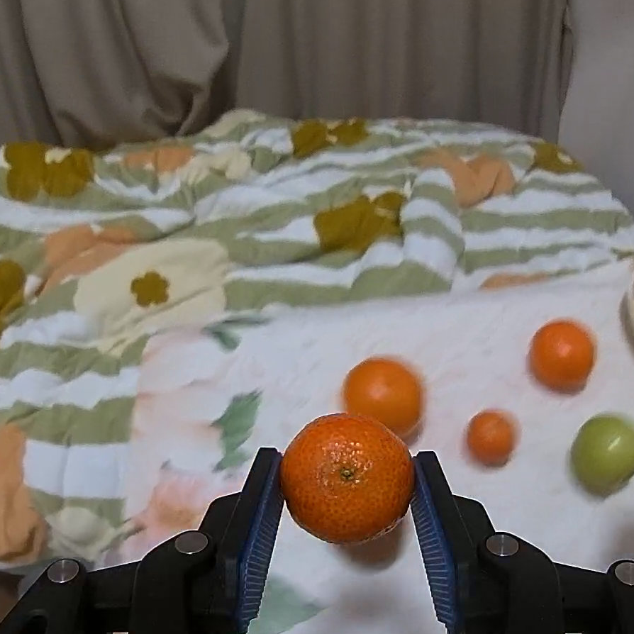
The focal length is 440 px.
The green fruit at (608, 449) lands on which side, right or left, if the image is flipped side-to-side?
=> left
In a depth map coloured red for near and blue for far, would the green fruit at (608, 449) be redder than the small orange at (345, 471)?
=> no
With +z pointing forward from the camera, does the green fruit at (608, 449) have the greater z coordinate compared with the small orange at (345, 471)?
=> yes
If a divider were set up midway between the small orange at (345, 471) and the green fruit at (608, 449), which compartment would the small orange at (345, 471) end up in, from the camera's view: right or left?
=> left
